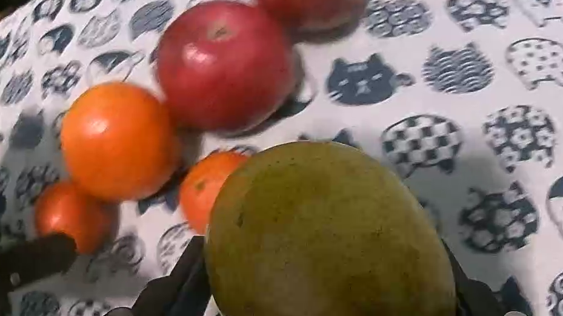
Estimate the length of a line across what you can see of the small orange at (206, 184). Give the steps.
True span ≈ 3.5 cm
Edge pixels: (186, 219), (226, 150)
Span in the image = √((226 - 186)² + (219 - 150)²) = 80 px
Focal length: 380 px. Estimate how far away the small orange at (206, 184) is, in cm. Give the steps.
Distance from the camera = focal length · true span / span in the image = 380 · 3.5 / 80 = 16.6 cm
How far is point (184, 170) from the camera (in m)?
0.204
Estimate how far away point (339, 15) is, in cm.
18.9
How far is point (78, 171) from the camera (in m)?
0.160
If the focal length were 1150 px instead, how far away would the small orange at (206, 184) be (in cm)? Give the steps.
Distance from the camera = focal length · true span / span in the image = 1150 · 3.5 / 80 = 50.3 cm
